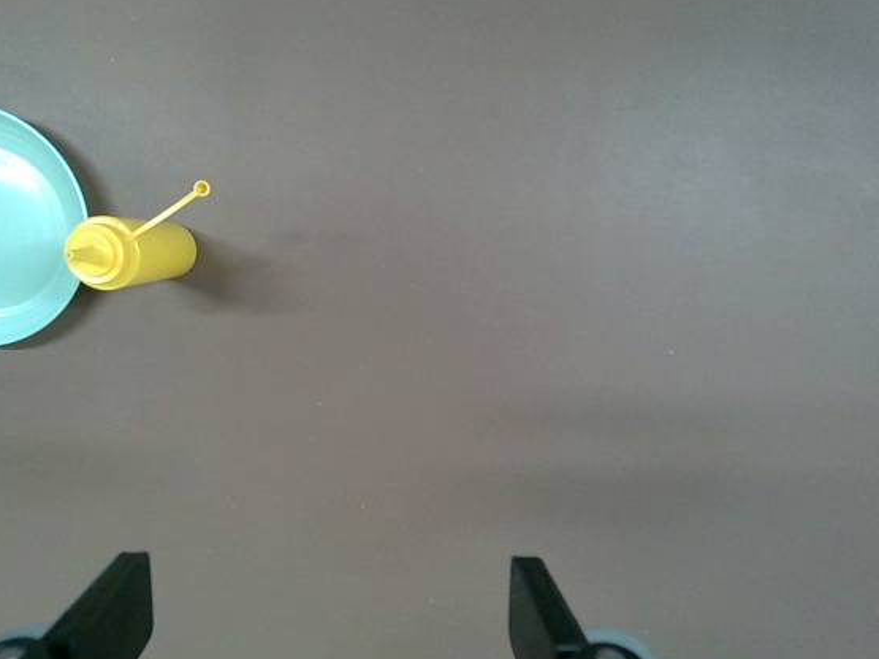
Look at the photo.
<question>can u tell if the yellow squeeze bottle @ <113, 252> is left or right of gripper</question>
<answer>Left</answer>
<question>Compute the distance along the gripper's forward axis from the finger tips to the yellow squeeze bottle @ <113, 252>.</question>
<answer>23.1 cm</answer>
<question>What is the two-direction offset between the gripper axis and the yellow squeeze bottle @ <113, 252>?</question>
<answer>15.1 cm left, then 9.3 cm up</answer>
